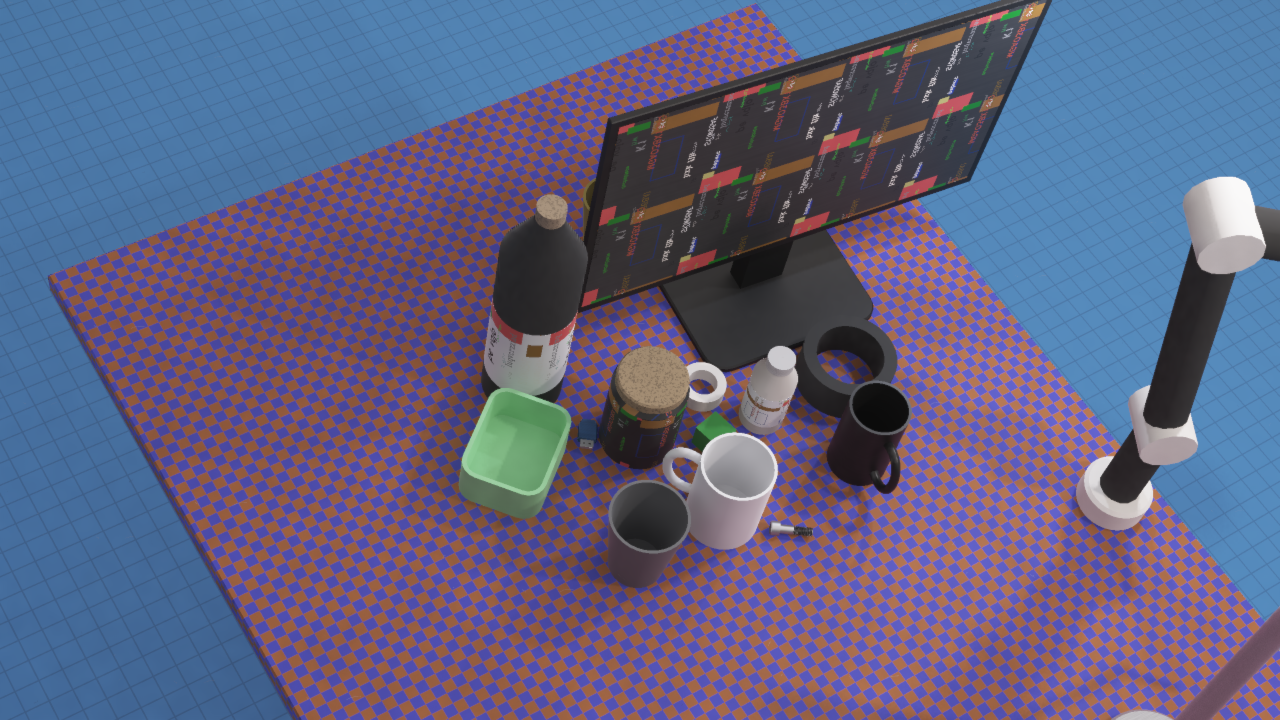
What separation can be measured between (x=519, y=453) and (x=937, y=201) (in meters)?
1.412

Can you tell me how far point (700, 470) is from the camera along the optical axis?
78.68 inches

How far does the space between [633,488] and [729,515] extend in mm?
104

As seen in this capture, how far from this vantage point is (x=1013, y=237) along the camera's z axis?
328.8 centimetres

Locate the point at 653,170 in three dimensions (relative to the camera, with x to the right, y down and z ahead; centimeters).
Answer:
(1.3, -18.5, 193.0)

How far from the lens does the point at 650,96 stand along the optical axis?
2.395m

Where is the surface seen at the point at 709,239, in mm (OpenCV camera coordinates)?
(73, -127, 2095)

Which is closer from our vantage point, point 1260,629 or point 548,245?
point 1260,629

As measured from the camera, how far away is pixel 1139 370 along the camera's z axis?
3.175 meters

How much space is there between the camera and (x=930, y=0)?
356.2cm

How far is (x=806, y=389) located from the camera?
217.4 cm

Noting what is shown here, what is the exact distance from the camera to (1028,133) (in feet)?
11.220

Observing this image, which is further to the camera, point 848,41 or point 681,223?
point 848,41

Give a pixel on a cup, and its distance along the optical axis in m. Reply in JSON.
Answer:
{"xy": [645, 528], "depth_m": 2.041}

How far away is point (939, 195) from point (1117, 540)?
126.1cm

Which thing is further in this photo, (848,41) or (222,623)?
(848,41)

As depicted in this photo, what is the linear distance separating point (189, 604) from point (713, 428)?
3.156 feet

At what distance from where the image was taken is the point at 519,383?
2.070 m
